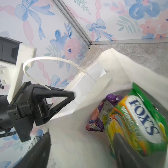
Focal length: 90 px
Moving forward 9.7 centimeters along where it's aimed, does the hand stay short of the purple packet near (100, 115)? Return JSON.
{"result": true}
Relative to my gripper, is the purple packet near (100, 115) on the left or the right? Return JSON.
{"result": "right"}
